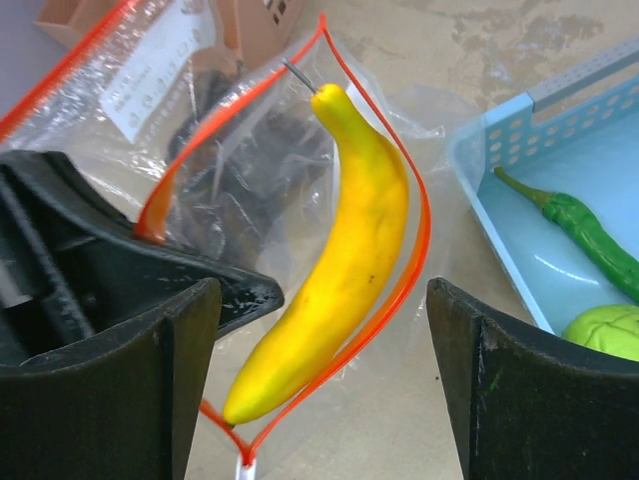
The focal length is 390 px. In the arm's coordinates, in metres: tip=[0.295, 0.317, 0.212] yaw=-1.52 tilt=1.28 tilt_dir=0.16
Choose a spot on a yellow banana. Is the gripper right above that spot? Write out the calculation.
Yellow banana: at (344, 284)
Where the gripper would land: (354, 306)
Gap right in the picture ≈ -0.001 m
Gap up in the picture ≈ 0.010 m
Picture right, in the arm's axes = (cos(yaw), sin(yaw)) = (cos(-1.52), sin(-1.52)) = (0.051, -0.999)
Picture up, in the arm's axes = (-sin(yaw), cos(yaw)) = (0.999, 0.051)
Move = gap right * picture right + gap up * picture up = -0.001 * (0.051, -0.999) + 0.010 * (0.999, 0.051) = (0.010, 0.002) m
Target = tip + move = (0.295, 0.317) + (0.010, 0.002) = (0.305, 0.319) m
Length of the move = sqrt(0.010^2 + 0.002^2) = 0.010 m
Lined up (within 0.02 m)? 0.010 < 0.02, so yes
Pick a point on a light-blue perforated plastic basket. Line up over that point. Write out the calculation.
Light-blue perforated plastic basket: at (580, 152)
Where the gripper would land: (354, 306)
Gap right in the picture ≈ 0.149 m
Gap up in the picture ≈ 0.142 m
Picture right, in the arm's axes = (cos(yaw), sin(yaw)) = (cos(-1.52), sin(-1.52)) = (0.051, -0.999)
Picture up, in the arm's axes = (-sin(yaw), cos(yaw)) = (0.999, 0.051)
Move = gap right * picture right + gap up * picture up = 0.149 * (0.051, -0.999) + 0.142 * (0.999, 0.051) = (0.149, -0.142) m
Target = tip + move = (0.295, 0.317) + (0.149, -0.142) = (0.444, 0.175) m
Length of the move = sqrt(0.149^2 + (-0.142)^2) = 0.206 m
Lined up to begin with (within 0.02 m)? 0.206 >= 0.02, so no
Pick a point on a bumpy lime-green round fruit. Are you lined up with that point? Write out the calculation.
Bumpy lime-green round fruit: at (606, 329)
Where the gripper would land: (354, 306)
Gap right in the picture ≈ 0.123 m
Gap up in the picture ≈ -0.004 m
Picture right, in the arm's axes = (cos(yaw), sin(yaw)) = (cos(-1.52), sin(-1.52)) = (0.051, -0.999)
Picture up, in the arm's axes = (-sin(yaw), cos(yaw)) = (0.999, 0.051)
Move = gap right * picture right + gap up * picture up = 0.123 * (0.051, -0.999) + (-0.004) * (0.999, 0.051) = (0.002, -0.123) m
Target = tip + move = (0.295, 0.317) + (0.002, -0.123) = (0.297, 0.194) m
Length of the move = sqrt(0.002^2 + (-0.123)^2) = 0.123 m
Lined up (within 0.02 m)? 0.123 >= 0.02, so no
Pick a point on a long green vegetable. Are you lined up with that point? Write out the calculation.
Long green vegetable: at (562, 209)
Where the gripper would land: (354, 306)
Gap right in the picture ≈ 0.124 m
Gap up in the picture ≈ 0.089 m
Picture right, in the arm's axes = (cos(yaw), sin(yaw)) = (cos(-1.52), sin(-1.52)) = (0.051, -0.999)
Picture up, in the arm's axes = (-sin(yaw), cos(yaw)) = (0.999, 0.051)
Move = gap right * picture right + gap up * picture up = 0.124 * (0.051, -0.999) + 0.089 * (0.999, 0.051) = (0.095, -0.119) m
Target = tip + move = (0.295, 0.317) + (0.095, -0.119) = (0.390, 0.198) m
Length of the move = sqrt(0.095^2 + (-0.119)^2) = 0.152 m
Lined up (within 0.02 m)? 0.152 >= 0.02, so no
